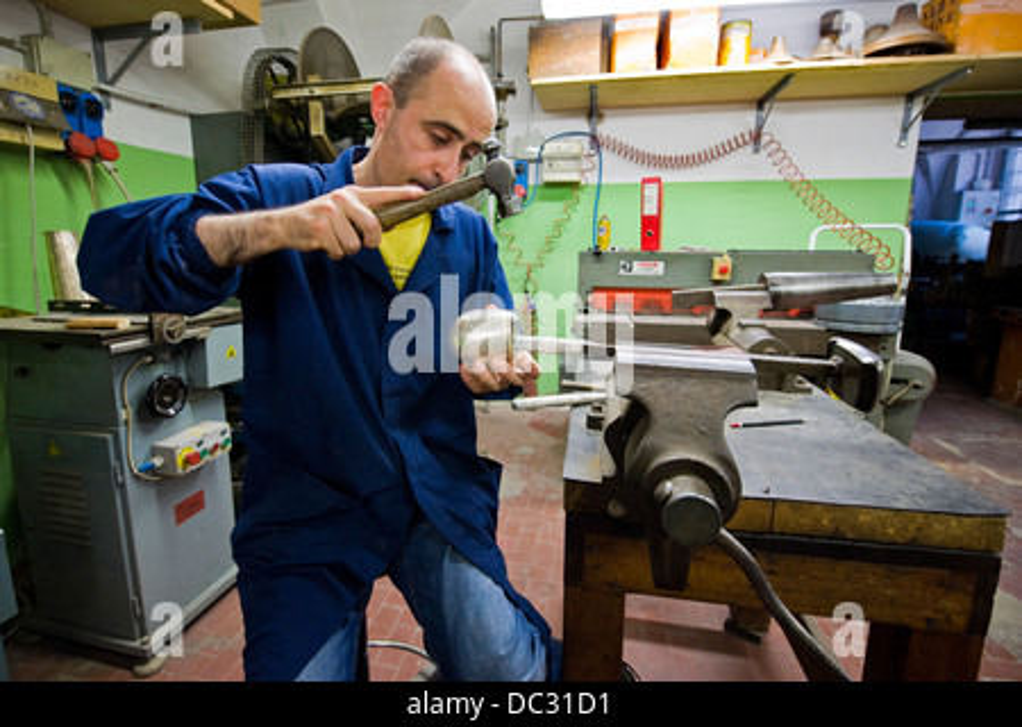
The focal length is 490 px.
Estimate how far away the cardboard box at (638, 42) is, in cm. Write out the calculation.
Endpoints: (635, 13), (635, 72)
Actual span ≈ 35.6 cm
Span in the image = 72 - 13 = 59 px
Distance = focal length · actual span / span in the image = 490 · 35.6 / 59 = 295.7 cm
